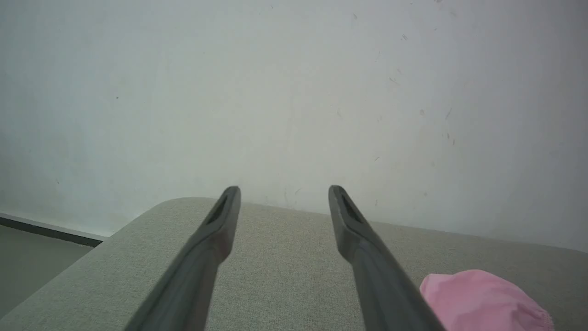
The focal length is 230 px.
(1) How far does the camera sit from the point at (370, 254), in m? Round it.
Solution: roughly 0.07 m
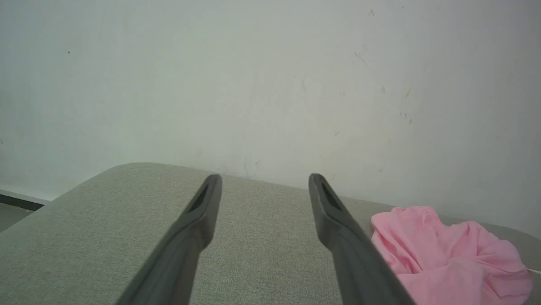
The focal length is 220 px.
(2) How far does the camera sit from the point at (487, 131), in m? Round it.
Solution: roughly 0.56 m
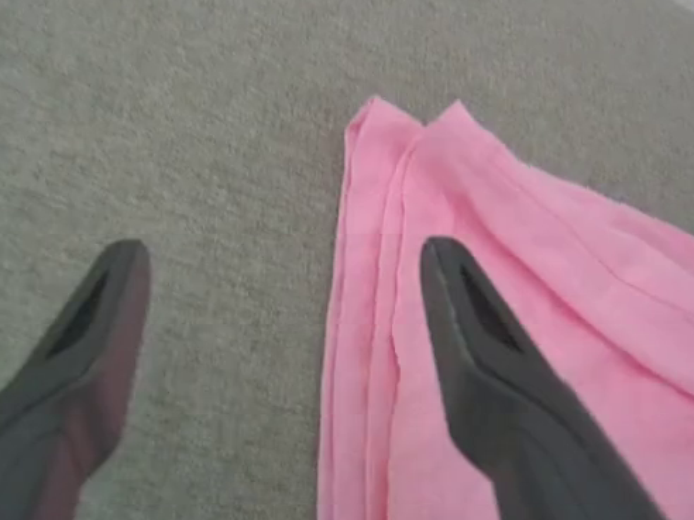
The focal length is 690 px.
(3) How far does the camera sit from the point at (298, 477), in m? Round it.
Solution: roughly 0.19 m
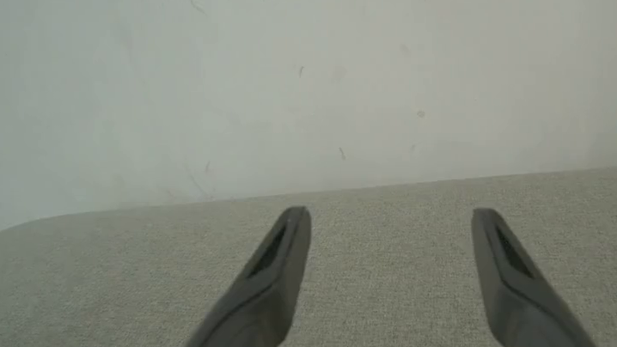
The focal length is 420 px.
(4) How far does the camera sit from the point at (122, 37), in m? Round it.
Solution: roughly 0.64 m
